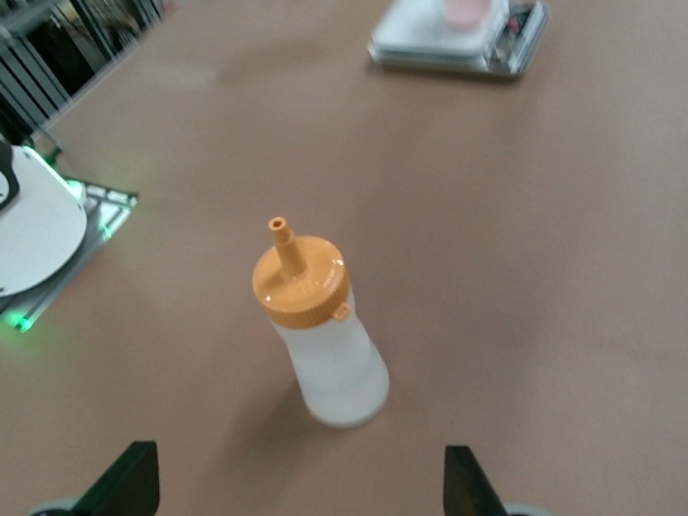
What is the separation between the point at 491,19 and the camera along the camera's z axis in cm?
62.4

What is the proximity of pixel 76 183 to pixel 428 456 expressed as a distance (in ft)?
1.766

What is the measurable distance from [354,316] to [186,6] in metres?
0.825

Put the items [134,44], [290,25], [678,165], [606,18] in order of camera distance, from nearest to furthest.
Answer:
[678,165]
[606,18]
[290,25]
[134,44]

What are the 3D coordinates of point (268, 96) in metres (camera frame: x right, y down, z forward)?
(-0.103, -0.218, 0.666)

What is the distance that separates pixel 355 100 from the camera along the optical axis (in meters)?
0.624

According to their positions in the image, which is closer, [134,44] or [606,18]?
[606,18]

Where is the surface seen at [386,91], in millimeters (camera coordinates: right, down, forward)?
(54, -210, 625)

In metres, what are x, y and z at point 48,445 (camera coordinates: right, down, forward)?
(-0.254, 0.162, 0.407)

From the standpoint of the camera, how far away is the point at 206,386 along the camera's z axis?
416 mm

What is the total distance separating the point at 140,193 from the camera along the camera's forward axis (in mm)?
593

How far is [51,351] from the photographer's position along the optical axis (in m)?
0.469

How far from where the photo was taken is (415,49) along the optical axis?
0.611m

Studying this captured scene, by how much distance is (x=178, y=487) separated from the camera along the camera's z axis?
0.367 m

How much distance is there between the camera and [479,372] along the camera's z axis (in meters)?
0.381

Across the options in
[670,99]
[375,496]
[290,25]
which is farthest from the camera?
[290,25]

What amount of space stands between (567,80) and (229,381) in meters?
0.501

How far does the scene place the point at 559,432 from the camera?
0.343 metres

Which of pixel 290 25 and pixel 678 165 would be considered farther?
pixel 290 25

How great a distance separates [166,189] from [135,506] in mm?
506

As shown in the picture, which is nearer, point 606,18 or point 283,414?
point 283,414

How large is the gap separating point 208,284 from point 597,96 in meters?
0.468

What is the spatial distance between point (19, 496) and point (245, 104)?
0.509m
